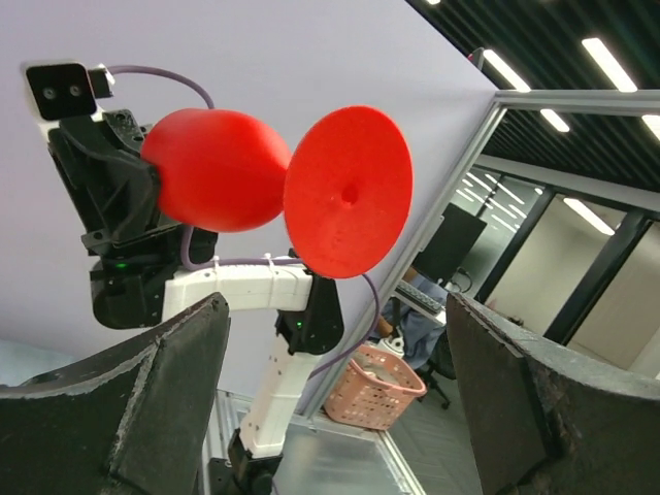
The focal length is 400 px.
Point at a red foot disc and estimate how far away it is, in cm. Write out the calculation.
Pixel: (349, 175)
Endpoints: (348, 107), (348, 277)
Size in pixels = 277 - 107 = 170 px
Actual size ~ 7.0 cm
Distance from the camera = focal length * actual size / size in pixels = 400 * 7.0 / 170 = 16.5 cm
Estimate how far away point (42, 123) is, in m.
0.31
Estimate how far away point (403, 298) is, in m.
1.17
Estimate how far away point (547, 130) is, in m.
3.94
